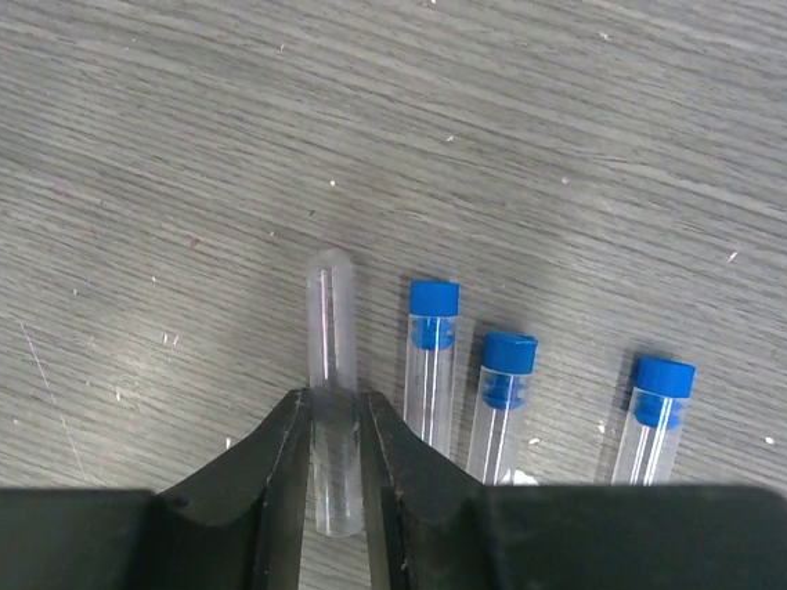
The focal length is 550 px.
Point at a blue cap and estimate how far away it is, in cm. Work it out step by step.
Location: (434, 297)
Endpoints: (410, 298), (458, 298)
Apparent size = 458 - 410 = 48 px
Real size ≈ 1.2 cm
Depth = focal length * real size / apparent size = 550 * 1.2 / 48 = 13.8 cm
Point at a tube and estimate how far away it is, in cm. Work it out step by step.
Location: (329, 286)
Endpoints: (328, 250), (339, 535)
Apparent size = sqrt((339 - 328)^2 + (535 - 250)^2) = 285 px
Real size ≈ 8.1 cm
Depth = focal length * real size / apparent size = 550 * 8.1 / 285 = 15.6 cm
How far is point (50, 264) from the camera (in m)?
0.153
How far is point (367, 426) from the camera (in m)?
0.118
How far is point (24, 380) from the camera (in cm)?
15.8
